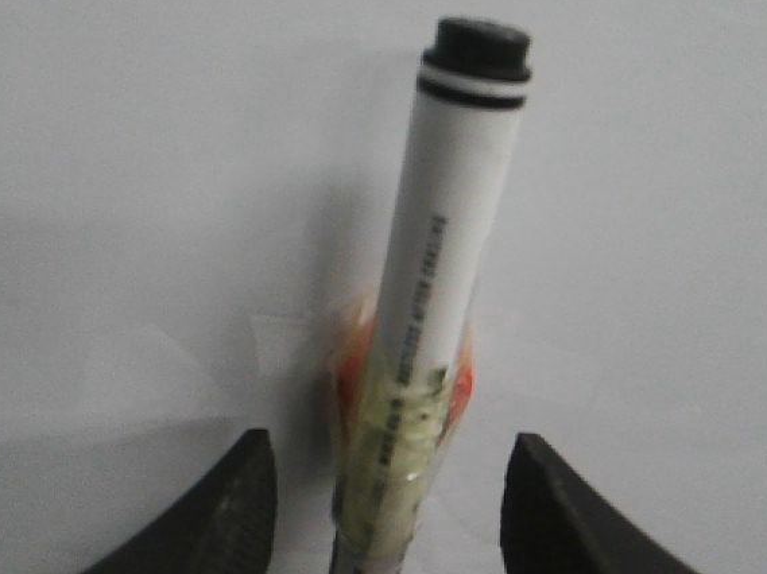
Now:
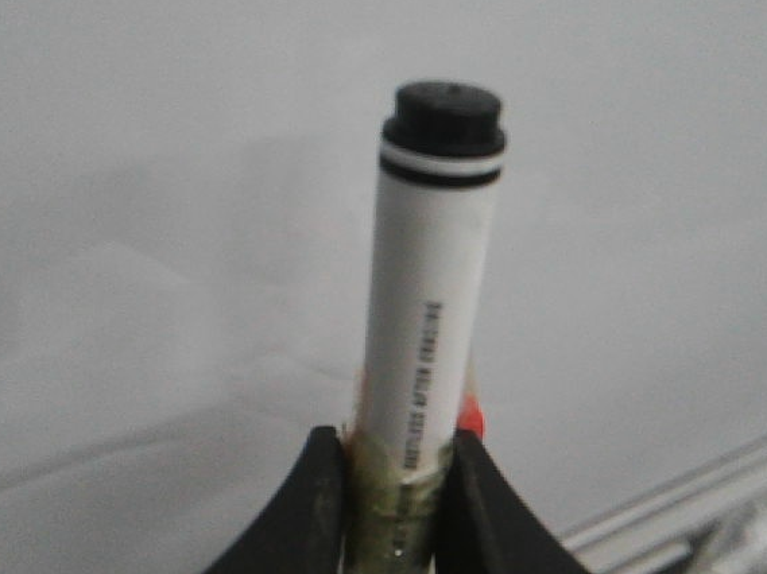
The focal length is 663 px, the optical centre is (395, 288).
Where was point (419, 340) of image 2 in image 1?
moved
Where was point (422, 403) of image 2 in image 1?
moved
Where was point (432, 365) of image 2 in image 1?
moved
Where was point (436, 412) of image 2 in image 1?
moved
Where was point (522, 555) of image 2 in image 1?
on the gripper
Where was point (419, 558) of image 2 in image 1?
on the gripper
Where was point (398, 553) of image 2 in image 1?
moved
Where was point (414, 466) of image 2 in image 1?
moved
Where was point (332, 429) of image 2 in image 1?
on the gripper
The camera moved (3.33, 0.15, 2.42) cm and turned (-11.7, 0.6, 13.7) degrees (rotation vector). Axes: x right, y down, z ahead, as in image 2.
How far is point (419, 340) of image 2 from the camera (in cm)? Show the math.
In image 1: it moved, so can't triangulate
Depth ≈ 8.5 cm
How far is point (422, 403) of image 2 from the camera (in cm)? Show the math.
In image 1: it moved, so can't triangulate
Depth ≈ 9.0 cm
